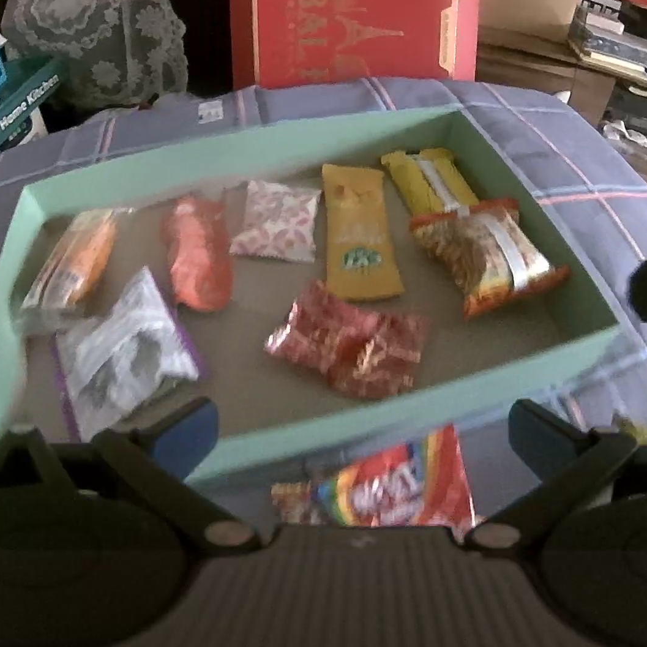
Q: Is there more horizontal room between the orange noodle-print pack @ column 491, row 258 and the left edge of the photo than between it and the right edge?
A: yes
Q: If a crop box centered on the orange noodle-print pack @ column 491, row 258 were slid until it was centered on the red crinkled pack @ column 351, row 343, would it slide left or right?
A: left
